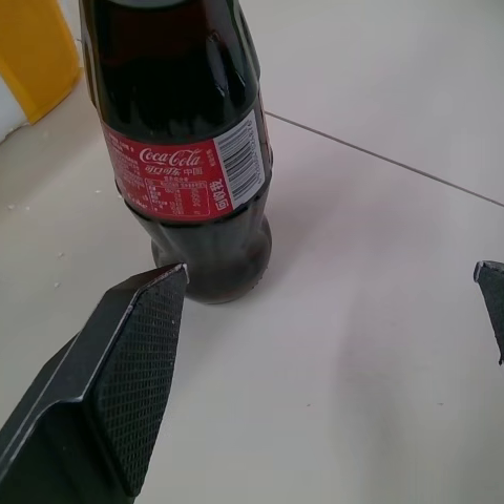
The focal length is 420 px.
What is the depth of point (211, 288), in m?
0.186
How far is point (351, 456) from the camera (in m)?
0.174
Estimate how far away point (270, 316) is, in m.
0.206
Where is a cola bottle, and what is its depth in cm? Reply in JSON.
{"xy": [185, 135], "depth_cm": 11.2}
